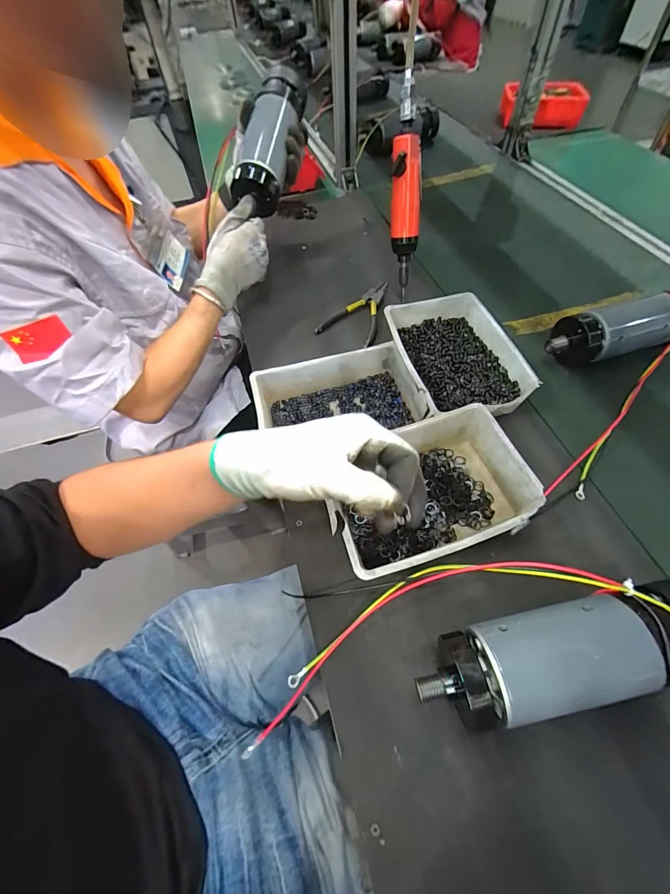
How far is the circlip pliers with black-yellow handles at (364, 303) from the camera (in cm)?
60.8
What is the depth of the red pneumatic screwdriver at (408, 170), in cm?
53.6
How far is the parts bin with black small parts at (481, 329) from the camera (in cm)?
50.4
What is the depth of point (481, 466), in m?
0.37
